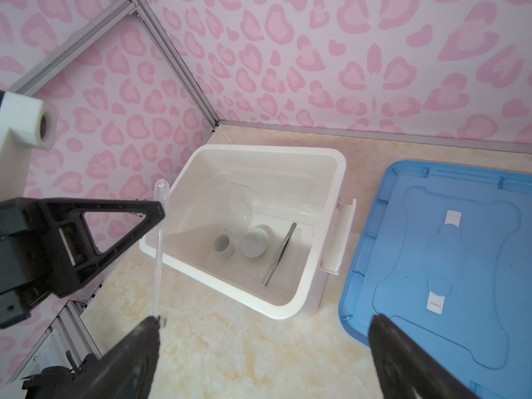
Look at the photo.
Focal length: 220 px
the small round dish @ 255,238 width estimate (m) = 0.065
deeper of the white handle @ 343,212 and the small round dish @ 255,238 = small round dish
the blue lid depth from viewpoint (m) = 0.349
